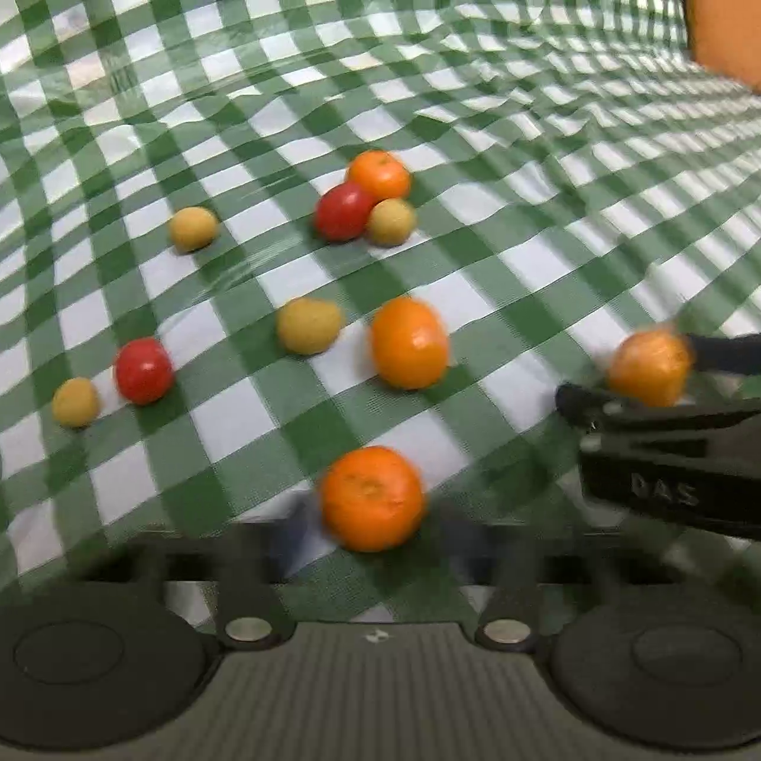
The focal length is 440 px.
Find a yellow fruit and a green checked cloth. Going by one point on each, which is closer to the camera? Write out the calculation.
Yellow fruit: pixel (308, 324), depth ≈ 18.9 cm
Green checked cloth: pixel (601, 188), depth ≈ 26.7 cm
Compare the depths: 18.9 < 26.7
Closer to the camera: yellow fruit
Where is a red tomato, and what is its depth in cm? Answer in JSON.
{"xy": [141, 366], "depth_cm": 18.0}
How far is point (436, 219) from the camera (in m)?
0.244
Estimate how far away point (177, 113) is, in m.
0.294
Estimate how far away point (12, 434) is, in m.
0.179
